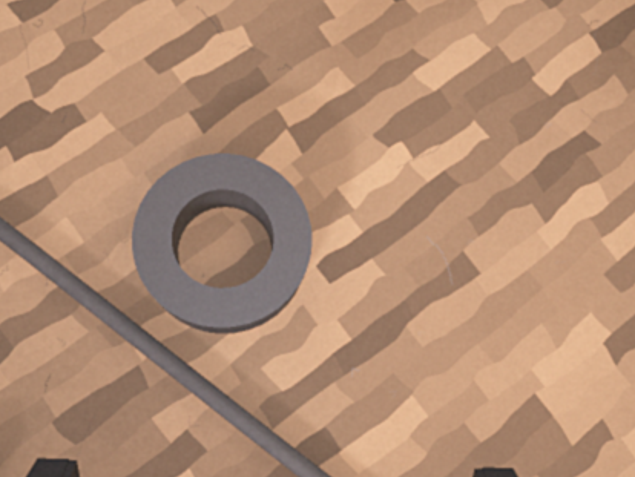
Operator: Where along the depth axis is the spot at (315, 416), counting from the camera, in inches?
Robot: roughly 7.9in
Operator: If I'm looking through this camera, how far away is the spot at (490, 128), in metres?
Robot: roughly 0.234m
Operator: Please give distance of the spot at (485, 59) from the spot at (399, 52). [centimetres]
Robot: roughly 3.3cm
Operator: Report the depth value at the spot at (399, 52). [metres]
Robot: roughly 0.238m
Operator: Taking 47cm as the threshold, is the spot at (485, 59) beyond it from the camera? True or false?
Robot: false
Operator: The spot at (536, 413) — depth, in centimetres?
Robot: roughly 20.9cm
